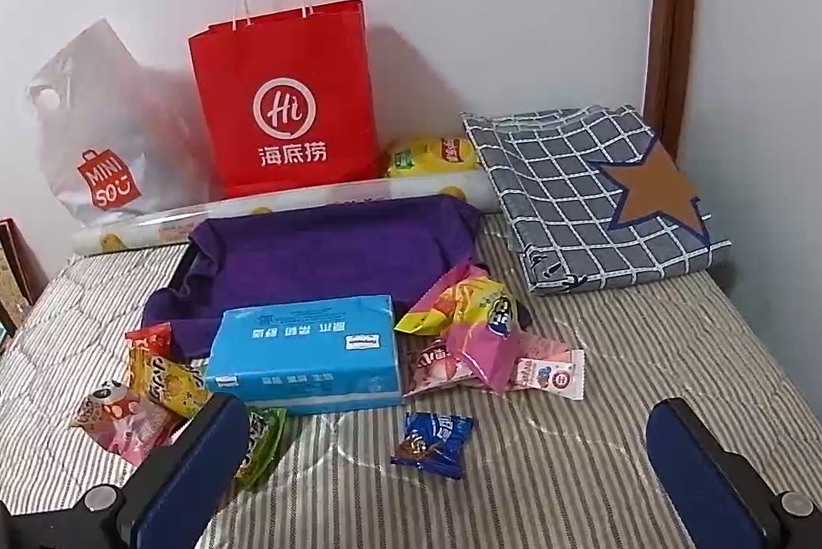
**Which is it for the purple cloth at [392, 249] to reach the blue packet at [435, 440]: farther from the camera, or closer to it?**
Closer

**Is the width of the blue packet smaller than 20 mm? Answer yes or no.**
No

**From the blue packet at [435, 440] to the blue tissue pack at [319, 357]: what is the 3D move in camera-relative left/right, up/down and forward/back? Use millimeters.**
Left 88 mm, up 58 mm, forward 17 mm

